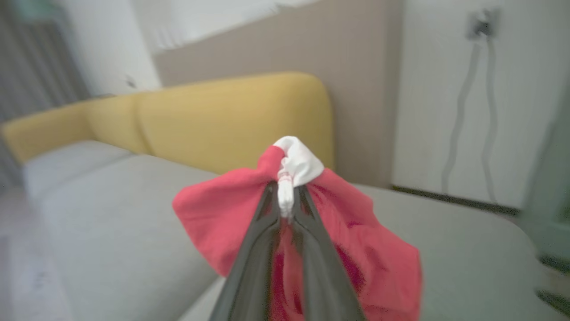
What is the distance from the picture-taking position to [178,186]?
2.643ft

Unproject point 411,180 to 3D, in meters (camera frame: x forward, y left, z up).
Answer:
(1.063, -0.618, -0.054)

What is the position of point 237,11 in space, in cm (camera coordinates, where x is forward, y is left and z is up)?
(114.0, 25.8, 84.6)

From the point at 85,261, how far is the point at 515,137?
1.406 metres

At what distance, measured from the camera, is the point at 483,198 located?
0.903 metres

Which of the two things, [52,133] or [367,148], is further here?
[52,133]

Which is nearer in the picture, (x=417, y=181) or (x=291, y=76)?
(x=291, y=76)

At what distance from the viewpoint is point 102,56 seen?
6.400 feet

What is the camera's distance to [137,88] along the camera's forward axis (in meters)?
1.799

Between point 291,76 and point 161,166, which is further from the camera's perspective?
point 161,166

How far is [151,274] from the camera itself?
0.473 meters

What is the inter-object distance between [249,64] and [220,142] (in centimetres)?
41.3

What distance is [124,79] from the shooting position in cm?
187.3

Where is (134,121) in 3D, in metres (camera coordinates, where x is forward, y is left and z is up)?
(1.332, 0.939, 0.301)

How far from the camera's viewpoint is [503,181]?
833 mm

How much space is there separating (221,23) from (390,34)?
3.271 feet

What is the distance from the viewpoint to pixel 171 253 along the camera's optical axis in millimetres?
516

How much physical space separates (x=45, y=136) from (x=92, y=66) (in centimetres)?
90.7

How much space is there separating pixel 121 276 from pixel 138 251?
0.065m

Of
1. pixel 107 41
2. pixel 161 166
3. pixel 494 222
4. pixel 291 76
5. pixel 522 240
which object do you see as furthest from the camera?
pixel 107 41

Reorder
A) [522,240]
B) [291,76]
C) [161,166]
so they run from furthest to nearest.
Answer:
[161,166] → [291,76] → [522,240]

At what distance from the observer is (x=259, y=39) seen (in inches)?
35.44

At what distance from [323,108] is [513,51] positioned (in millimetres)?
620
